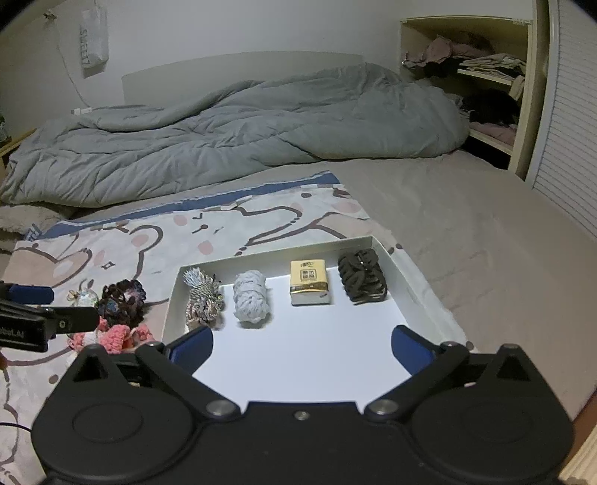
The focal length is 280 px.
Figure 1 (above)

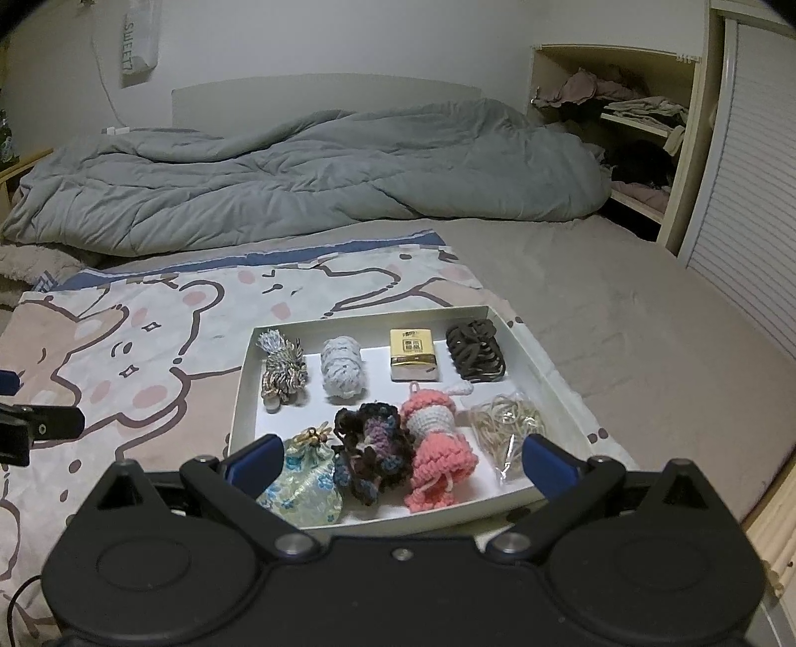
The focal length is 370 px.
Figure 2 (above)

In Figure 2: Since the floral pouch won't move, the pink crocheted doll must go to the left in the image to meet it.
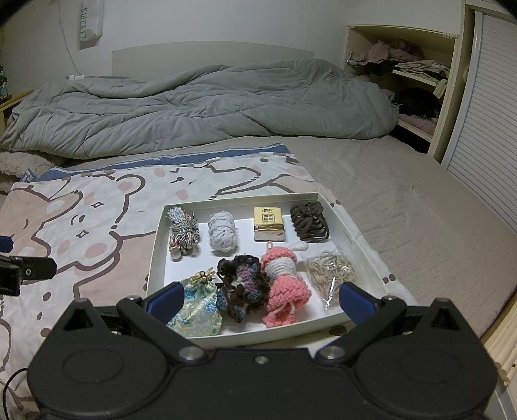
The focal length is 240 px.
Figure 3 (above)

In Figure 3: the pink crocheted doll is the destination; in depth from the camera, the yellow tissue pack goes closer
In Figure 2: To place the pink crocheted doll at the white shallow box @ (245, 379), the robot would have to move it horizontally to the left in the image.
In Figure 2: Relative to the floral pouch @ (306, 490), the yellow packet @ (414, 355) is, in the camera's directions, 91 mm to the right, 110 mm up and 152 mm forward.
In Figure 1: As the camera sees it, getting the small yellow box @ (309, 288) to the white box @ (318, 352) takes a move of 10 mm to the right, 75 mm down and 52 mm back.
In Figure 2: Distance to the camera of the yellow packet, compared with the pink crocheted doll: farther.
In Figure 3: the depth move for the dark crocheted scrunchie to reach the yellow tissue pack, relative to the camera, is farther
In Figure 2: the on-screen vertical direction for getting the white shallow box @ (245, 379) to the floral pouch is down
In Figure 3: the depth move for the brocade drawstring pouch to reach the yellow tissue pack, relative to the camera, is farther
